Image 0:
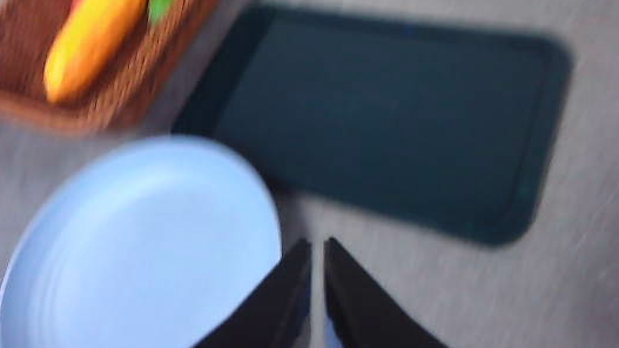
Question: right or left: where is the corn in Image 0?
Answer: Left

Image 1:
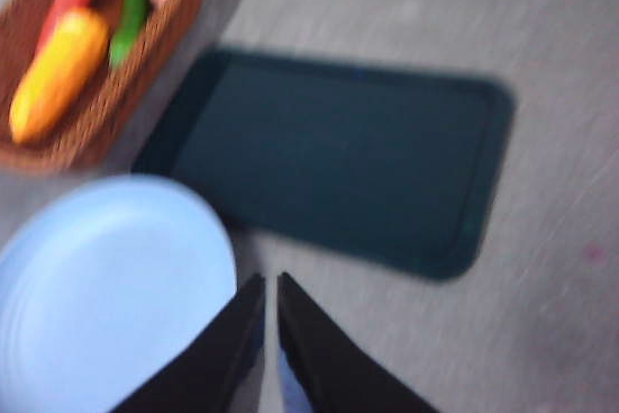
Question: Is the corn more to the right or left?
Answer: Left

